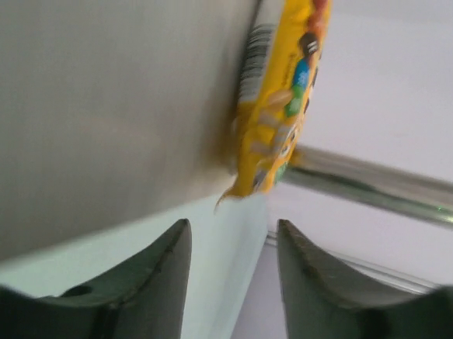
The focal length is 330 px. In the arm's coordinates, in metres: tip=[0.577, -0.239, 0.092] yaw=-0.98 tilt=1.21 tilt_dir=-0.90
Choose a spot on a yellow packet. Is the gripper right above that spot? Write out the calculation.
Yellow packet: pixel (288, 32)
Where the gripper would land: (97, 186)
Gap right in the image ≈ 0.096 m
Gap up in the image ≈ 0.050 m
Image right, in the arm's axes = (cos(yaw), sin(yaw)) = (cos(-0.98), sin(-0.98)) = (0.557, -0.830)
Image up, in the arm's axes = (-sin(yaw), cos(yaw)) = (0.830, 0.557)
Move = gap right · image right + gap up · image up = 0.096 · (0.557, -0.830) + 0.050 · (0.830, 0.557) = (0.095, -0.052) m
Target = tip + move = (0.577, -0.239) + (0.095, -0.052) = (0.672, -0.291) m
Length of the move = √(0.095² + (-0.052)²) = 0.108 m
Lined up (within 0.02 m)? 0.108 ≥ 0.02, so no
